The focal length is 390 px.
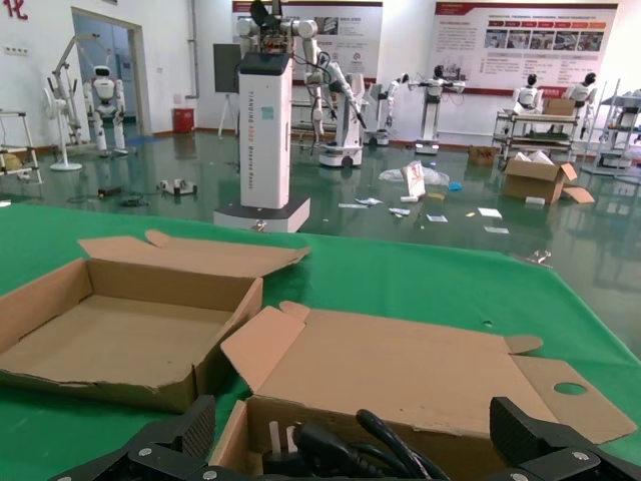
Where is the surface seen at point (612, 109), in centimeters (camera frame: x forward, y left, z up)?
(539.6, -403.2, 185.3)

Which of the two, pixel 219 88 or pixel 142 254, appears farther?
pixel 219 88

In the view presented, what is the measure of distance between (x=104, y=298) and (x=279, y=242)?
1.027 feet

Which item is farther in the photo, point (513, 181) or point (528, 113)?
point (528, 113)

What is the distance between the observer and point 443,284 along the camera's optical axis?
1.995ft

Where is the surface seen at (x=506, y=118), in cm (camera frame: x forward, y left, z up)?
(613.3, -288.9, 195.4)

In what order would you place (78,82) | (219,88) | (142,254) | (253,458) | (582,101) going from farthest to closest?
1. (219,88)
2. (582,101)
3. (78,82)
4. (142,254)
5. (253,458)

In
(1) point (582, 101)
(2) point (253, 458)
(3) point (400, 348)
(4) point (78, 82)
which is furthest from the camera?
(1) point (582, 101)

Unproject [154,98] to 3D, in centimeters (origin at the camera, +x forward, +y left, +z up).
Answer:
(628.2, 270.6, 232.5)

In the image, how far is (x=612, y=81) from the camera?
5.719m

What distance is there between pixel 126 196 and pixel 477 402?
13.208 ft

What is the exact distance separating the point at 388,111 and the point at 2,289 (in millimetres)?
6598

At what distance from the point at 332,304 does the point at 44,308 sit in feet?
1.138

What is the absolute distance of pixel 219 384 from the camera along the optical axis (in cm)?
36.6

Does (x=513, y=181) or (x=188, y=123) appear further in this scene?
(x=188, y=123)

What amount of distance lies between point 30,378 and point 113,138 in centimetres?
652.1

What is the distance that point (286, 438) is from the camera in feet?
0.948

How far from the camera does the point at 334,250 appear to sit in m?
0.718

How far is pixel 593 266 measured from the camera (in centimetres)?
270.3

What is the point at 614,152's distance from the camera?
5552mm

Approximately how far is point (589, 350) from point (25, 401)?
58.8 cm

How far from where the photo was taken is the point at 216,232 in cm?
76.7

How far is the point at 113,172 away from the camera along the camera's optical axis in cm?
468.8
